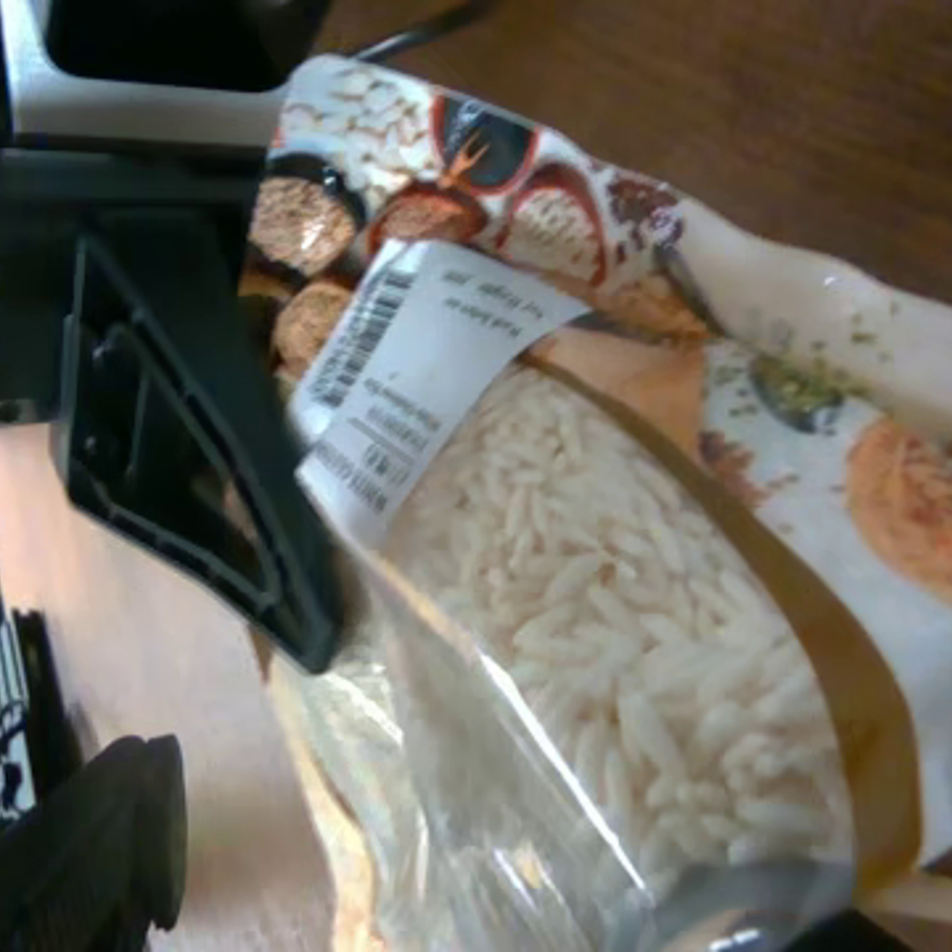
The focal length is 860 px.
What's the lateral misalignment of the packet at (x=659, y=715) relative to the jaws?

Right: 2.8 cm.

